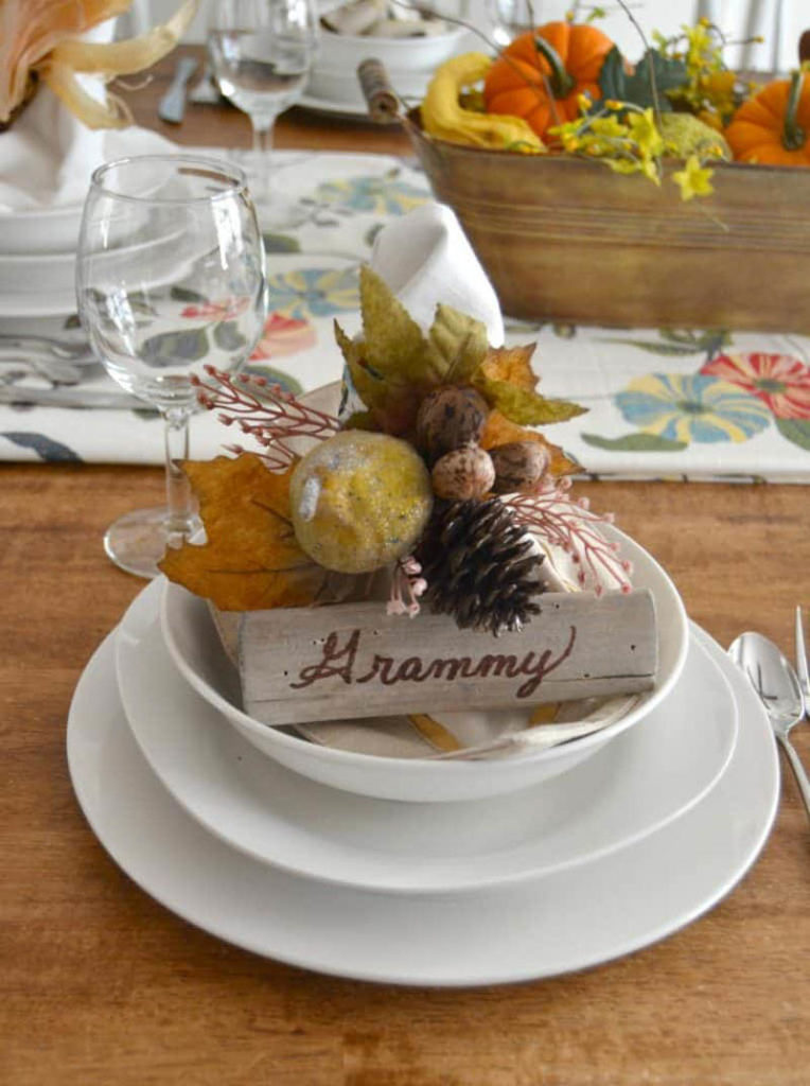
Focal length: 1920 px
A string stretched from the clear stemware at <168, 308> to point <3, 348> would measure 30.9 cm.
The z-distance from the camera to the clear stemware at <168, 308> is 89.1 cm.
Point <90, 46> sits deeper in the scene than the white bowl at <412, 772>, by 47.2 cm.
Along the camera's viewing axis, the stacked white dish at <420, 858> is 70.2 cm out.
In the depth comparison of point <327, 536> and point <3, 348>, the closer one is point <327, 536>.
Measured in 3D, the distance from the white bowl at <412, 772> to the wooden place card at <441, 659> is 5.3 cm.
